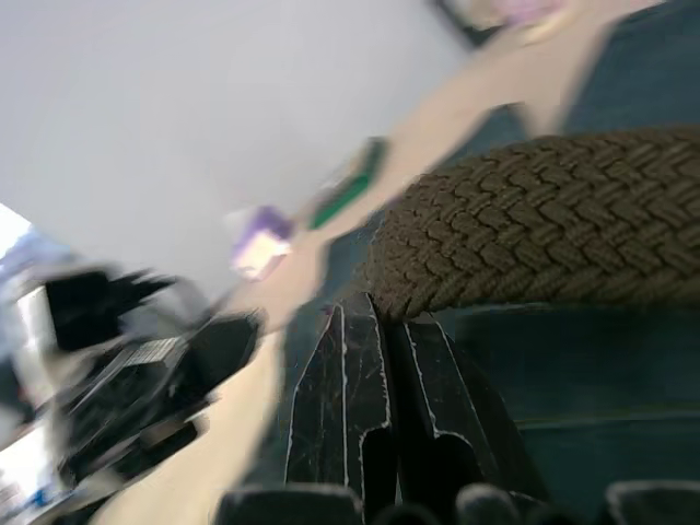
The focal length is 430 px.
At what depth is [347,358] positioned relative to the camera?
0.222 ft

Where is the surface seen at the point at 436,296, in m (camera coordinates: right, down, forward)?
(0.015, 0.006, 0.076)

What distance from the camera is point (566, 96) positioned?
1.044 feet

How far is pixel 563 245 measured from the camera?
0.229 feet

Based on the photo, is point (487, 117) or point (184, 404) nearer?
point (184, 404)

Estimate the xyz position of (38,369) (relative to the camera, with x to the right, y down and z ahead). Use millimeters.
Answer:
(-150, 51, 202)

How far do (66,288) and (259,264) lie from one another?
545 mm

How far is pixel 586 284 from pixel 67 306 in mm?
233

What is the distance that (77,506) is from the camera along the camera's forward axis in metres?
0.237

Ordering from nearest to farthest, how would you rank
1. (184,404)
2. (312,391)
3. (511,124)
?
(312,391) < (184,404) < (511,124)

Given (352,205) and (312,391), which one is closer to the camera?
(312,391)

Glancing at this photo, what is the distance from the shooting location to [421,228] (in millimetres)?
82

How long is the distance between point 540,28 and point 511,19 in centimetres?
3.1

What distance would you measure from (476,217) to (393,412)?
3.8cm

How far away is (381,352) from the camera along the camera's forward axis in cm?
6.8

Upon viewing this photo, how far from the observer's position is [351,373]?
65mm

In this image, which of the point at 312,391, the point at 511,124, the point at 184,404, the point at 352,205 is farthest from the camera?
the point at 352,205

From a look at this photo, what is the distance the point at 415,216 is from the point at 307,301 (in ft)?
1.332

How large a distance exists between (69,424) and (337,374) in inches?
7.86

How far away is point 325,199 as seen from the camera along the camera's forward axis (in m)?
0.693

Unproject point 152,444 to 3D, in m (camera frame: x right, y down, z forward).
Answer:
(-0.094, 0.087, 0.201)

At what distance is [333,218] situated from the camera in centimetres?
64.3

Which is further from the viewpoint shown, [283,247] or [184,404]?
[283,247]
